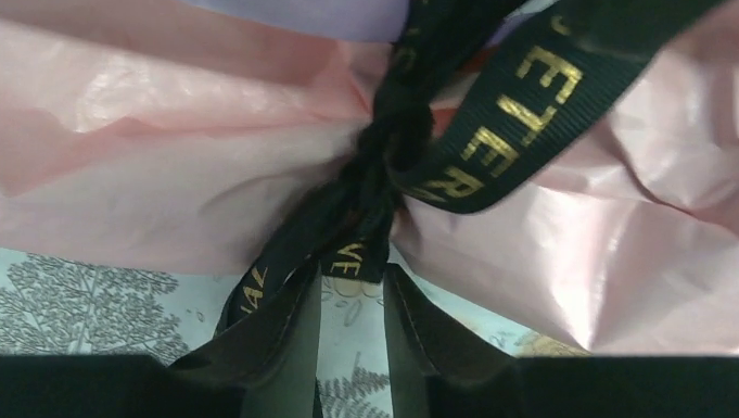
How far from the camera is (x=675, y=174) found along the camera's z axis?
0.104 m

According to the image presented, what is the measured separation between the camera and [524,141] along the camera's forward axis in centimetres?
8.5

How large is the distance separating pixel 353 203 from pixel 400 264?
1.27 inches

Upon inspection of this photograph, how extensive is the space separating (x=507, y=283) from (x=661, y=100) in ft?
0.174

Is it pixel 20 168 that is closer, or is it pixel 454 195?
pixel 454 195

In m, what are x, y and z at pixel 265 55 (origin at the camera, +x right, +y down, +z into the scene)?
(-0.025, -0.037, 0.114)

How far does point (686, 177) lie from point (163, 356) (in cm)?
18.6

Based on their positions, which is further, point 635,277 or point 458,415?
point 635,277

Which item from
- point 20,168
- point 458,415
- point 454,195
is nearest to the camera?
point 458,415

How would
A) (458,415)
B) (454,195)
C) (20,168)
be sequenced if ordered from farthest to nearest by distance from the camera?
1. (20,168)
2. (454,195)
3. (458,415)

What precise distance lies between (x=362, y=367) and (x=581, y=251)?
0.100 m

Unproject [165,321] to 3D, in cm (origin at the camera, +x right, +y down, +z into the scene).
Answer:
(-8.2, 4.5, 18.4)

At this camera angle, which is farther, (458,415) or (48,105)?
(48,105)

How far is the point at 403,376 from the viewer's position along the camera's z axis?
0.299ft

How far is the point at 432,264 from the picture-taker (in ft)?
0.416

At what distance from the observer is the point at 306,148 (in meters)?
0.121

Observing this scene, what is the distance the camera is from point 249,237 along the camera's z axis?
138 mm

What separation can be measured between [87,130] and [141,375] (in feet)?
0.340

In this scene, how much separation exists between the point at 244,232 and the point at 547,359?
0.114 metres

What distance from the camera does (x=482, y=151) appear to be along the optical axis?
0.086 m

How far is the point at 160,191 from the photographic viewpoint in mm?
122

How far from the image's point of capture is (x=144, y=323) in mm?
185

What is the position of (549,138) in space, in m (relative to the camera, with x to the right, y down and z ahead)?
(0.033, -0.013, 0.085)
